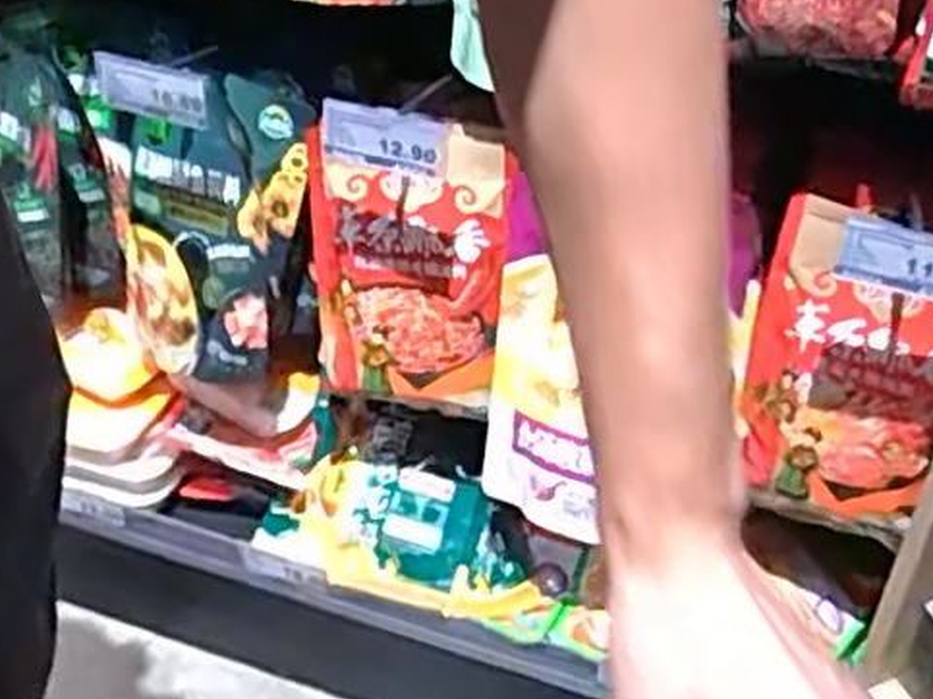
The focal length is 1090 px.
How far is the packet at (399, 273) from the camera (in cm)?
91.5
